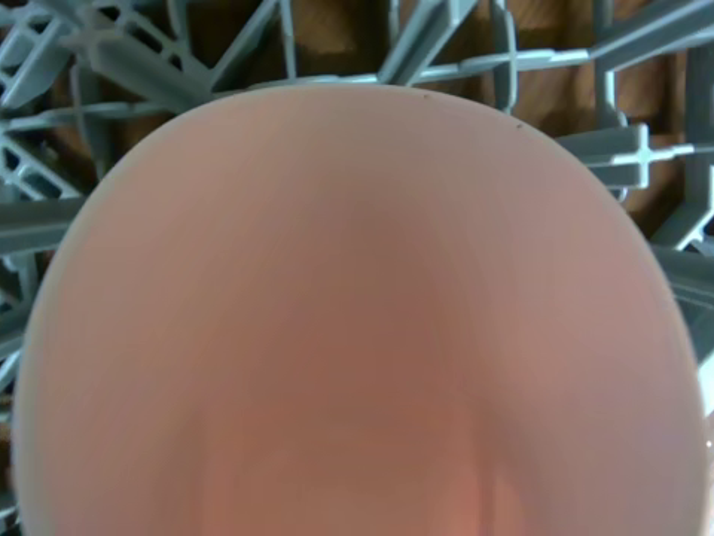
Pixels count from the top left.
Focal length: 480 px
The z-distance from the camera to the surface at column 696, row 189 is 0.191 metres.
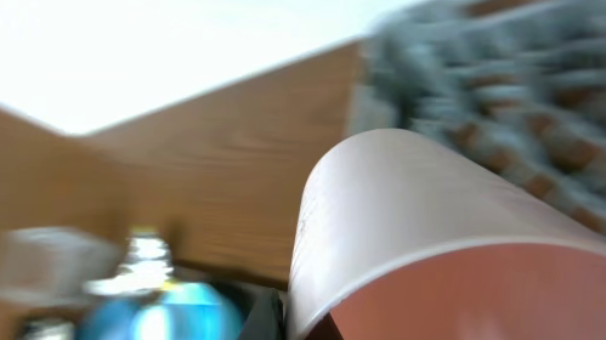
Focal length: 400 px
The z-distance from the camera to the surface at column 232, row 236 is 0.524 metres.
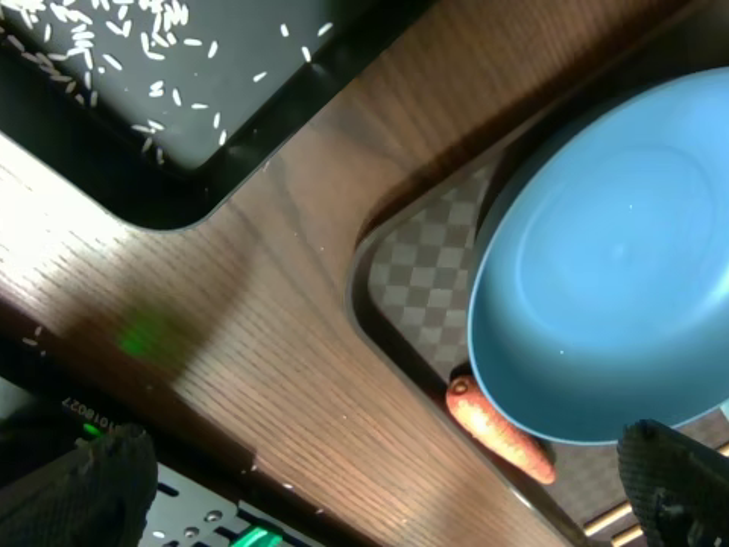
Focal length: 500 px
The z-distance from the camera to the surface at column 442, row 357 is 0.289 metres.
